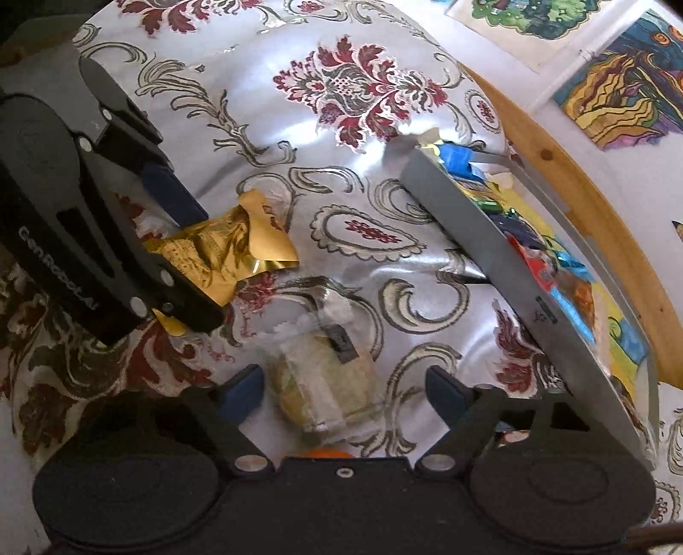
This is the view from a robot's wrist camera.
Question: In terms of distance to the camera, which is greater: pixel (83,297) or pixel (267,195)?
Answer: pixel (267,195)

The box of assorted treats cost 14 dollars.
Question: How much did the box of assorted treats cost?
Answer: The box of assorted treats cost 14 dollars.

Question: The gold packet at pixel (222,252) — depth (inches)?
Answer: 6.6 inches

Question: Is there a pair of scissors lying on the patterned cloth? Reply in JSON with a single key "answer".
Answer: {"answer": "no"}

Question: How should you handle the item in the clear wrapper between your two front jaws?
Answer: Grip it gently, without crushing it

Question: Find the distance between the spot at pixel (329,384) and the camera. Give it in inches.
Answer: 5.7 inches

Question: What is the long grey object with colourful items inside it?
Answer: An open box

